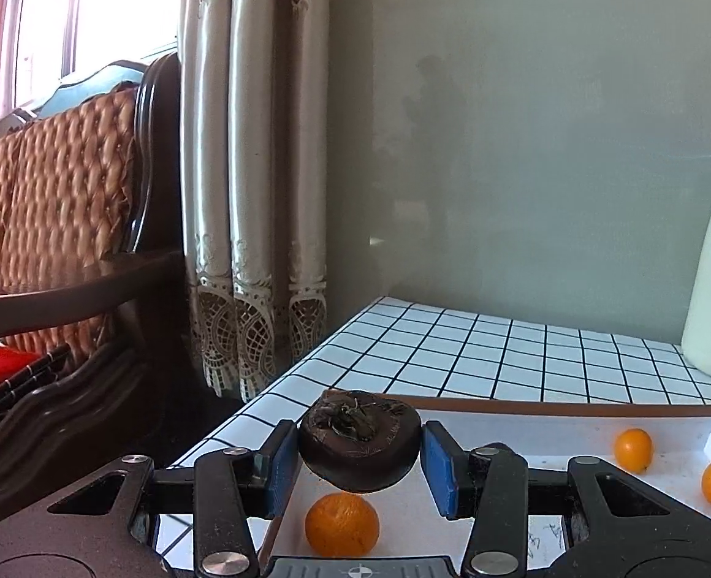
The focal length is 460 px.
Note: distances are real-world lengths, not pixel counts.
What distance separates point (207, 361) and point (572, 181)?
0.584 m

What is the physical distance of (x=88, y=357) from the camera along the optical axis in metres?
0.662

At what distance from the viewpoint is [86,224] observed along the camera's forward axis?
0.677 m

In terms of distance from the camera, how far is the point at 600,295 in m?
0.571

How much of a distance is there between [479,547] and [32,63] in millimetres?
1994

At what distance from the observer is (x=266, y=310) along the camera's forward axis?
24.70 inches

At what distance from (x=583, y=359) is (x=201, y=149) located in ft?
1.819

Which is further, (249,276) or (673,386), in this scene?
(249,276)

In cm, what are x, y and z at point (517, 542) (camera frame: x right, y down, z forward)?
(2.6, 4.1, 6.3)

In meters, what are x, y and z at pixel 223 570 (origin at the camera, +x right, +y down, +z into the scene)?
(-0.020, 0.041, 0.057)

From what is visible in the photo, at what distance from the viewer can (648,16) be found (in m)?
0.450

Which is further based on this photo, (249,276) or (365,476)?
(249,276)

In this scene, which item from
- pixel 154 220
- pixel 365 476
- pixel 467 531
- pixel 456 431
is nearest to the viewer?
pixel 365 476

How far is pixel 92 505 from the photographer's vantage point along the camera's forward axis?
7.5 centimetres

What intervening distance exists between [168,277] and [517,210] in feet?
1.688

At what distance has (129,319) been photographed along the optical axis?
0.643 m

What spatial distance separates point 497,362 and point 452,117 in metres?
0.344

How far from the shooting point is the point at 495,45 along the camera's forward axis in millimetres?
553

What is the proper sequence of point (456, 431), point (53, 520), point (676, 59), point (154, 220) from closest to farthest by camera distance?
point (53, 520)
point (456, 431)
point (676, 59)
point (154, 220)

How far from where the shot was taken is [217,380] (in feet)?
2.193

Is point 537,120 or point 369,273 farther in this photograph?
point 369,273

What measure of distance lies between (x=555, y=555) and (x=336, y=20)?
0.723 metres

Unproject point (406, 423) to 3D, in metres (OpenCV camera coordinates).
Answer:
(0.016, 0.041, 0.137)
